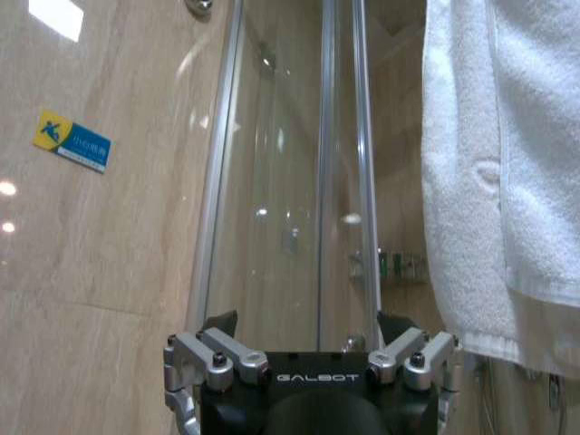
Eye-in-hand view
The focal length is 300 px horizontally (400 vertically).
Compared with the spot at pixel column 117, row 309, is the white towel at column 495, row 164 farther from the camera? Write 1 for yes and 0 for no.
0
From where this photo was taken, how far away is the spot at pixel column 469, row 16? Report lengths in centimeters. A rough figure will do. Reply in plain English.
From the lens, the spot at pixel column 469, row 16 is about 40 cm away.
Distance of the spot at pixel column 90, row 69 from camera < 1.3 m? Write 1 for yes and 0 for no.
1
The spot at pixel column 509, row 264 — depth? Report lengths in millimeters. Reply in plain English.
The spot at pixel column 509, row 264 appears at a camera distance of 287 mm.
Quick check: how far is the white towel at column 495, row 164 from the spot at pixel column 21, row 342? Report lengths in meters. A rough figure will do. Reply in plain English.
The distance separating the white towel at column 495, row 164 and the spot at pixel column 21, row 342 is roughly 0.73 m.
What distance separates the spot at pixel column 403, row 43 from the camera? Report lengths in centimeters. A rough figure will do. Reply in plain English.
In camera coordinates, the spot at pixel column 403, row 43 has a depth of 144 cm.
